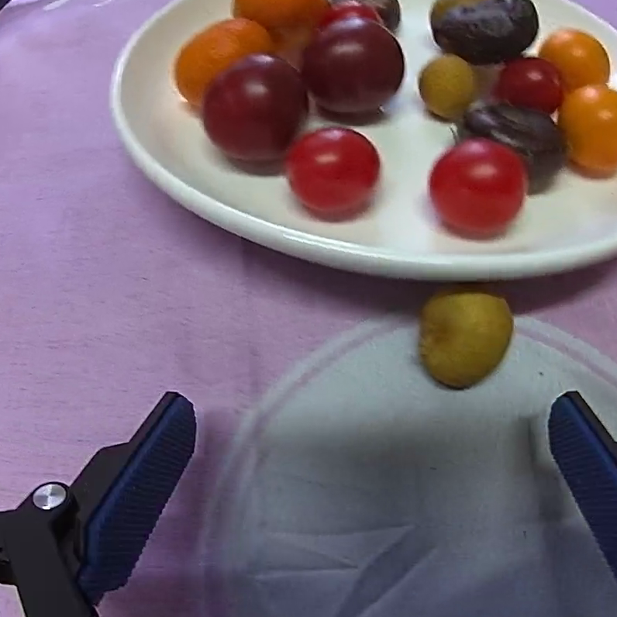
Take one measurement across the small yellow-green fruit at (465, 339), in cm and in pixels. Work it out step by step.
True span ≈ 2.5 cm
Opposite edges: (419, 338), (510, 341)
Apparent span = √((510 − 419)² + (341 − 338)²) = 91 px
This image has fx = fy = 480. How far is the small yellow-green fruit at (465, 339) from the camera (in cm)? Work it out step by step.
Depth = focal length × true span / apparent span = 480 × 2.5 / 91 = 13.2 cm
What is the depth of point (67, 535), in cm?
6.2
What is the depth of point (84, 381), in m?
0.129
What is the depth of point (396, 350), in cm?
14.2
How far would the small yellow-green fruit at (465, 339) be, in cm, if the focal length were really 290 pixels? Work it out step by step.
Depth = focal length × true span / apparent span = 290 × 2.5 / 91 = 8.0 cm
